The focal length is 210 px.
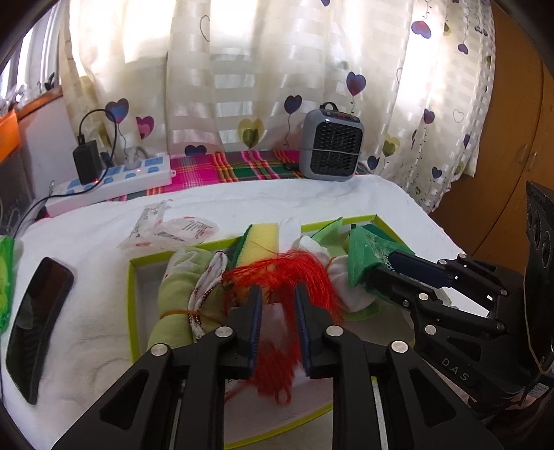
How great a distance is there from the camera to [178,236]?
18.4 cm

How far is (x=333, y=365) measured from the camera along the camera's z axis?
0.216 feet

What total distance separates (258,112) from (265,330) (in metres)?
0.403

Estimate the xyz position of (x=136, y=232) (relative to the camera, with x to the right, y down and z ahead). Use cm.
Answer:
(-13.5, -0.3, 17.4)

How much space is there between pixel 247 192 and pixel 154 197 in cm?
13.9

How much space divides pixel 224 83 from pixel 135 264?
34.7 centimetres

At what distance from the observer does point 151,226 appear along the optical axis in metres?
0.183

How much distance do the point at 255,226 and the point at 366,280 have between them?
0.321 ft

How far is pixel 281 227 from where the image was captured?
0.646 feet

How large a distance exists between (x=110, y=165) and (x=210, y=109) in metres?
0.216

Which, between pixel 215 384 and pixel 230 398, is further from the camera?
pixel 230 398

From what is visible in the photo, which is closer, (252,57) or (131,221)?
(131,221)

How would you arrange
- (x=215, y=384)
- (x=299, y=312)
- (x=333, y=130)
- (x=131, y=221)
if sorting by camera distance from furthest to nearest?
1. (x=333, y=130)
2. (x=131, y=221)
3. (x=299, y=312)
4. (x=215, y=384)

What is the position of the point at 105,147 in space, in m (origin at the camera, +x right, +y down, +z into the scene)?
(-0.336, -0.172, 0.291)

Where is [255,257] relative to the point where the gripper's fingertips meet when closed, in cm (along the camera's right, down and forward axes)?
(-1.5, -2.0, 1.9)

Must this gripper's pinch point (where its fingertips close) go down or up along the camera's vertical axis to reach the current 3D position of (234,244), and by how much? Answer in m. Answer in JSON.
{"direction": "up", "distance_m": 0.027}

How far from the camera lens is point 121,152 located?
0.981ft

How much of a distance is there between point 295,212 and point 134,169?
0.277 metres

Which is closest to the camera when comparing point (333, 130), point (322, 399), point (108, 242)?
point (322, 399)

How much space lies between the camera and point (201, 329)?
0.373 feet

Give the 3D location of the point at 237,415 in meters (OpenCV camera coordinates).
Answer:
(-0.026, 0.122, 0.105)

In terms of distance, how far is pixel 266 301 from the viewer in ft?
0.421

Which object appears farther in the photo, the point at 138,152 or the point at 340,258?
the point at 138,152

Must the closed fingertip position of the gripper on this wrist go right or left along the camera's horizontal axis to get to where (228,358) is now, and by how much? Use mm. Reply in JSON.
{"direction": "left", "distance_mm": 17}

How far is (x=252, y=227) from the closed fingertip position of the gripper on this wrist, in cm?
6.3

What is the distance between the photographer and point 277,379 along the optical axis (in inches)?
4.57

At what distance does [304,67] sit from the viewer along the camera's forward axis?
324mm
